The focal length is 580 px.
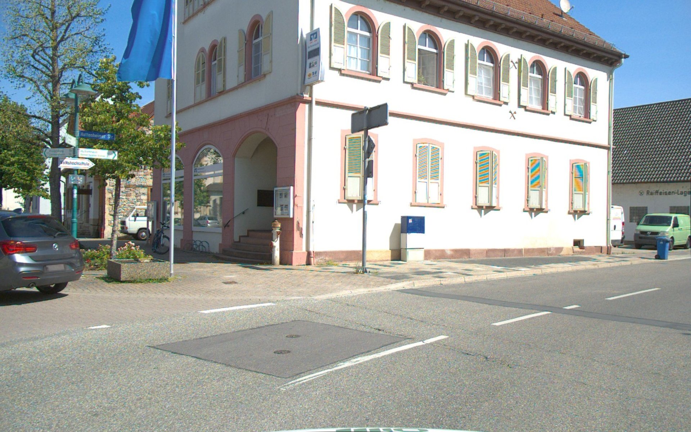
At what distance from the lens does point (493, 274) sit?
51.0 feet

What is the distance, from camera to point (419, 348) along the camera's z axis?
23.6 ft

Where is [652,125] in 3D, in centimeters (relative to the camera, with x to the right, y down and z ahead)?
(2161, -599, 4172)

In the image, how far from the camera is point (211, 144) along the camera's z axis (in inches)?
849

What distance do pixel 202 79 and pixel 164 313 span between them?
14948 millimetres

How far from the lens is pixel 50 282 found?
29.4 feet

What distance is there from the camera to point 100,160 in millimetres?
13330

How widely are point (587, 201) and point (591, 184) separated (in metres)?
0.83

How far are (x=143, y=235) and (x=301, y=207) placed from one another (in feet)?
65.7

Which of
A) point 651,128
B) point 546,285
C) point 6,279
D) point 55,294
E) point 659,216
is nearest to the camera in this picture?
point 6,279

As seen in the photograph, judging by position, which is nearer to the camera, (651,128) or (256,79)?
(256,79)

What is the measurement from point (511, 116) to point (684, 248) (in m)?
18.1

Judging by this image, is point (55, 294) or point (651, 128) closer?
point (55, 294)

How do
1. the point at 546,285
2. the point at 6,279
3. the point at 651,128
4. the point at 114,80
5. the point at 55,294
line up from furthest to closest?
the point at 651,128, the point at 114,80, the point at 546,285, the point at 55,294, the point at 6,279

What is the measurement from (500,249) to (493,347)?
1479cm

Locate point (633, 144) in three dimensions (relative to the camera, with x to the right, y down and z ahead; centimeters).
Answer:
(2004, -458, 4121)

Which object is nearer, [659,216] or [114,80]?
[114,80]

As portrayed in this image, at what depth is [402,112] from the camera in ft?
61.6

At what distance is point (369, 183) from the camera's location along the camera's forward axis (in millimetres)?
17803

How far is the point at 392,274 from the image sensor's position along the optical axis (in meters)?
14.8

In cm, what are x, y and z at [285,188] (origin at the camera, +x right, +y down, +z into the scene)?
(-188, -65, 1674)

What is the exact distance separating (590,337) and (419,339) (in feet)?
7.85

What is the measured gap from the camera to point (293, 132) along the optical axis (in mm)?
16629
